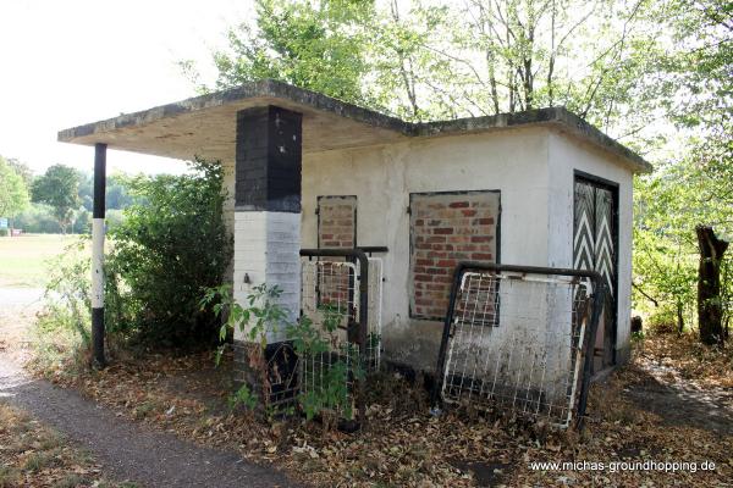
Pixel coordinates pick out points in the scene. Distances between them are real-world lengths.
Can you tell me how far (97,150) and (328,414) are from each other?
4.31 metres

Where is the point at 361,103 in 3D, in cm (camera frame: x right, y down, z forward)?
(-13, -341, 1273)

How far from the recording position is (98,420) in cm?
482

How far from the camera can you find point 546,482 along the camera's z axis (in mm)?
3773

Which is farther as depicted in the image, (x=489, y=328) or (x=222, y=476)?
(x=489, y=328)

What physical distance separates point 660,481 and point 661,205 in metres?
7.51

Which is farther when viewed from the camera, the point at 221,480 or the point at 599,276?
the point at 599,276

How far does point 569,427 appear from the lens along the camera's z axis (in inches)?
177

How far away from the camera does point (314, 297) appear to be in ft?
21.0

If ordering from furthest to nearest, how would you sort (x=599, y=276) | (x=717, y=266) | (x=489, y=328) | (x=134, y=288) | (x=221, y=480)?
(x=717, y=266) > (x=134, y=288) > (x=489, y=328) > (x=599, y=276) > (x=221, y=480)

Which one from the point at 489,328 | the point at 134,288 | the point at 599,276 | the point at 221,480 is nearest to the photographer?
the point at 221,480

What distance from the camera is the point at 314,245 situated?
687 cm

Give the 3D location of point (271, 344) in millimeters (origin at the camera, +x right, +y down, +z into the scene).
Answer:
(-820, 873, 4562)

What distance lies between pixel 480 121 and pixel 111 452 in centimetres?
443

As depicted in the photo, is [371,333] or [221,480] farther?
[371,333]

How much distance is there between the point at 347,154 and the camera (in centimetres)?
659

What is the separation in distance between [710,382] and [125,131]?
7686 millimetres

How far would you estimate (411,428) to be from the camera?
4.70 m

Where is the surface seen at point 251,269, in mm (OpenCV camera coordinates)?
(-1019, 221, 4648)

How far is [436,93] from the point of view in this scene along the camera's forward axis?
12.4 metres

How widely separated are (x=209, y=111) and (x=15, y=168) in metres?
68.2

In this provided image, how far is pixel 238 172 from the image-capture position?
476 cm

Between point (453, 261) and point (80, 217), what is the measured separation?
223 ft
